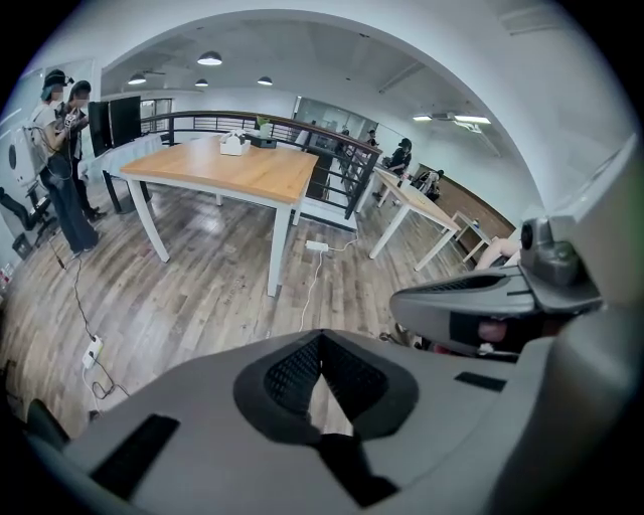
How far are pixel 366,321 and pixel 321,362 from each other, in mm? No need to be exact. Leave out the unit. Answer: 1134
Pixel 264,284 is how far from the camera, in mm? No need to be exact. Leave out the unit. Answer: 1042
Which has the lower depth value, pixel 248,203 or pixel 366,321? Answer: pixel 366,321
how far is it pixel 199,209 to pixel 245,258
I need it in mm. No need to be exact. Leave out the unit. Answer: 885
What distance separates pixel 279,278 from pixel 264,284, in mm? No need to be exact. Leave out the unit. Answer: 124
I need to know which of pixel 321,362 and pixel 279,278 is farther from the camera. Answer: pixel 279,278
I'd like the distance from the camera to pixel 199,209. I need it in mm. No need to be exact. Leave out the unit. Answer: 1324
